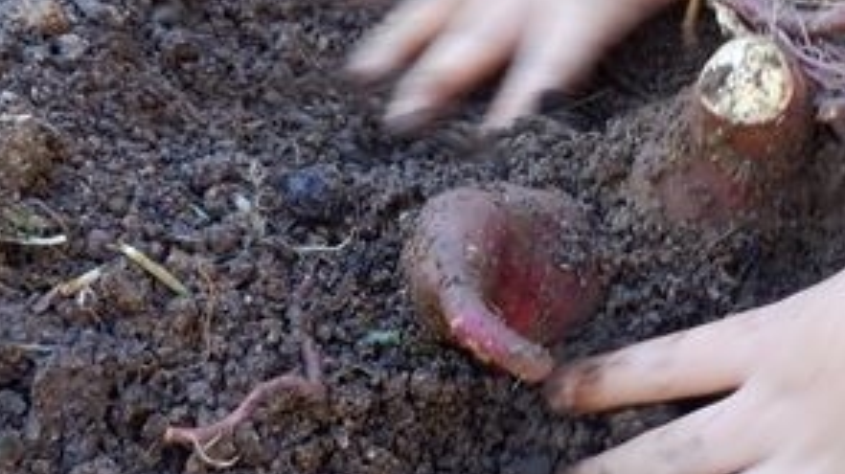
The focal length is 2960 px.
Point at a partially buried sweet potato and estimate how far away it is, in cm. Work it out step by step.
Pixel: (504, 274)
Endpoints: (415, 228), (587, 317)
Apparent span = √((587 - 415)² + (317 - 228)²) = 194 px
Actual span ≈ 5.3 cm
Depth = focal length · actual span / apparent span = 2960 · 5.3 / 194 = 80.9 cm
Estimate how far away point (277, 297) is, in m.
0.816
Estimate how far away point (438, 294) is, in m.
0.792
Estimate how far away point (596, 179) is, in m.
0.864
